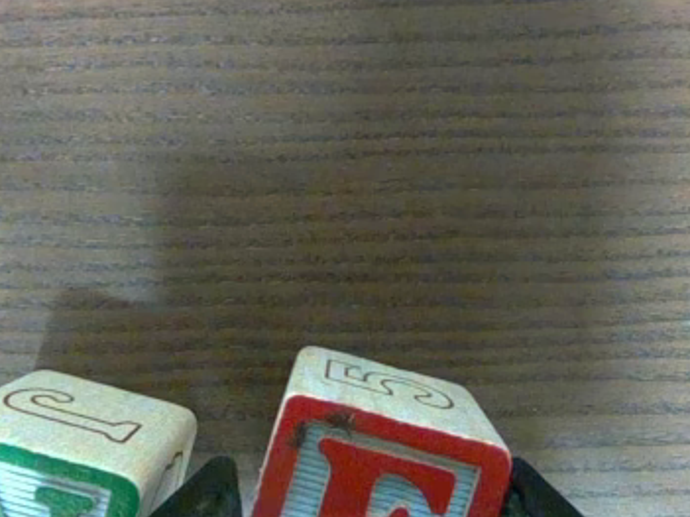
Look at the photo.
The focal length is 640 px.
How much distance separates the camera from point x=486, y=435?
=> ~8.2 cm
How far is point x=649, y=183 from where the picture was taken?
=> ~10.6 cm
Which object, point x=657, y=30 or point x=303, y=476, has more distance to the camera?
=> point x=657, y=30
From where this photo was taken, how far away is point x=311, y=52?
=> ~10.6 cm
